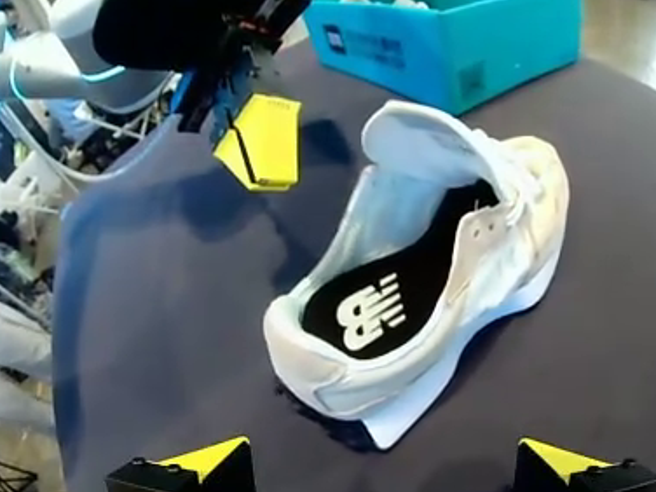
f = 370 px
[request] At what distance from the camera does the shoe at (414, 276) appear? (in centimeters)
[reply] 23.4 cm
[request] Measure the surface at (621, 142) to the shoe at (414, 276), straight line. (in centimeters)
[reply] 33.0 cm
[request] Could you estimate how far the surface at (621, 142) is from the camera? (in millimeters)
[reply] 318 mm
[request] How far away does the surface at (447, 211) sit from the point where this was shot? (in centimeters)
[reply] 25.8 cm
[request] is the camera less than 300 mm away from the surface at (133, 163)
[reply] no
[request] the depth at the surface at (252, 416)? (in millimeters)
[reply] 268 mm
